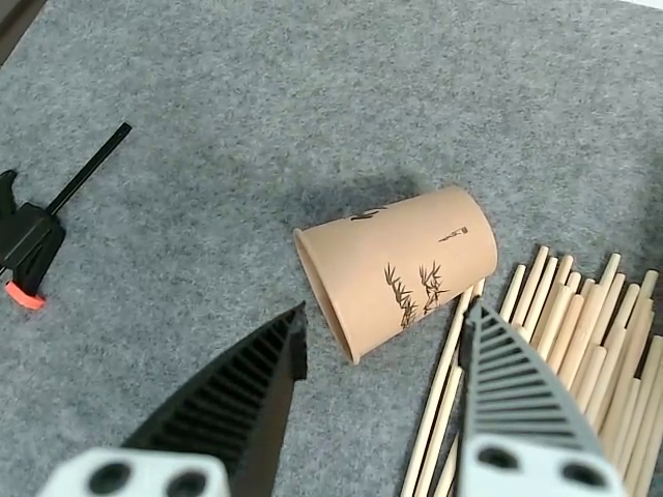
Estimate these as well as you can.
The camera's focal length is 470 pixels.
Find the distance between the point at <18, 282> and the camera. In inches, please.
Close to 11.3 in.

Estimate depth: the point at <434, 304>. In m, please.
I'd say 0.230 m.

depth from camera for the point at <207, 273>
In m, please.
I'd estimate 0.289 m.

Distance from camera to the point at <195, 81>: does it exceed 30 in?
No

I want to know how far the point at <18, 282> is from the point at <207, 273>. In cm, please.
~11.6 cm

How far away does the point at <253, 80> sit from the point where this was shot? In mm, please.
It's about 332 mm away.

